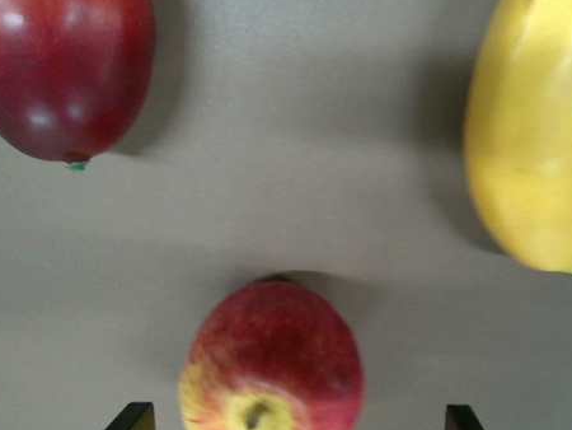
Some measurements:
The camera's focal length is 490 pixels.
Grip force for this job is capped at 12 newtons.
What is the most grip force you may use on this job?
I may use at most 12 newtons of grip force.

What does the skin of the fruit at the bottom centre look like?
It is mostly mottled red, with a yellow patch around the stem.

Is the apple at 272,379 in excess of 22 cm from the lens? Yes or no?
no

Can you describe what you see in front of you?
I see a red-and-yellow apple at the bottom centre, a dark red fruit at the upper left and a smooth yellow object at the right, all on a plain grey surface, with two dark gripper tips at the bottom edge.

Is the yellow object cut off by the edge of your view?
Yes, the yellow object runs past the edge of the picture.

